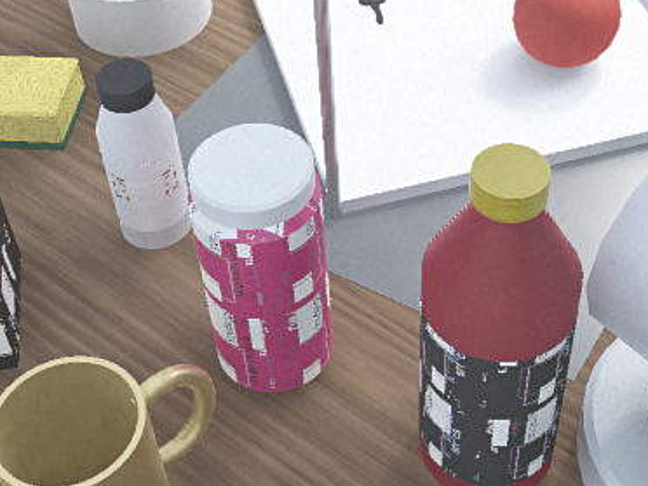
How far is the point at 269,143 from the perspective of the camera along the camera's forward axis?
51.4 cm

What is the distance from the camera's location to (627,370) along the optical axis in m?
0.55

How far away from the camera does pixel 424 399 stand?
52.2 cm

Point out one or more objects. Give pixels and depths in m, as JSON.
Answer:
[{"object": "bottle", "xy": [141, 155], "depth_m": 0.608}]

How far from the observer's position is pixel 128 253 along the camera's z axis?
26.10 inches

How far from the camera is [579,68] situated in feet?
2.41

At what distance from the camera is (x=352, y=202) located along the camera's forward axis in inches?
26.40

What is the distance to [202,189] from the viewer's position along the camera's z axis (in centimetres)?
49.7

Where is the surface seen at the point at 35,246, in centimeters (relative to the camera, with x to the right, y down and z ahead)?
(-17.2, 0.2, 67.0)

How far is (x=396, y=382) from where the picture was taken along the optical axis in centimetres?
59.3
